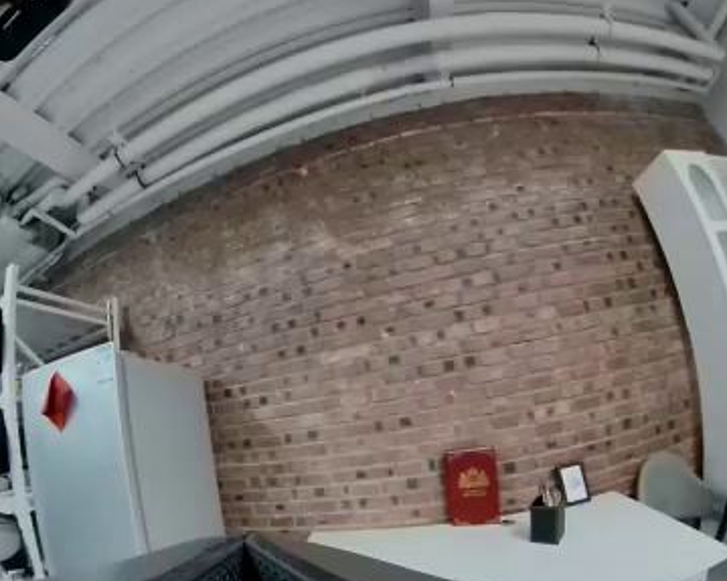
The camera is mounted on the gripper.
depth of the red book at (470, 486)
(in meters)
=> About 0.959 m
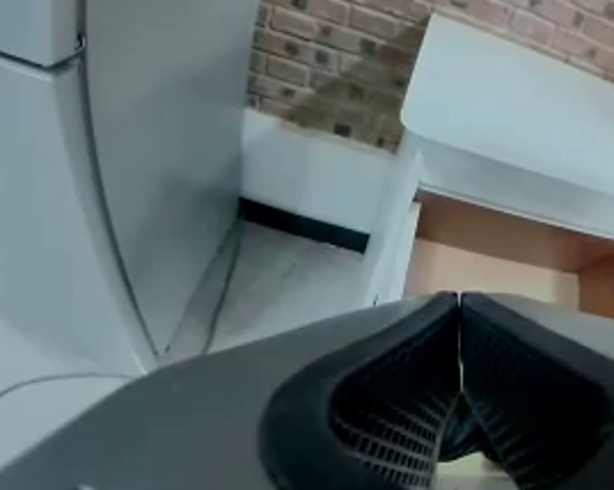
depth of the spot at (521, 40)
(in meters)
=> About 0.574 m
